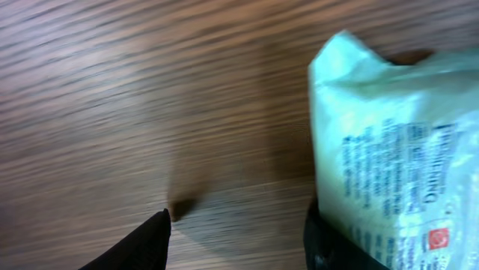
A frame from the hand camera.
The packet: nearer than 8 cm to the end effector's fingertips?
Yep.
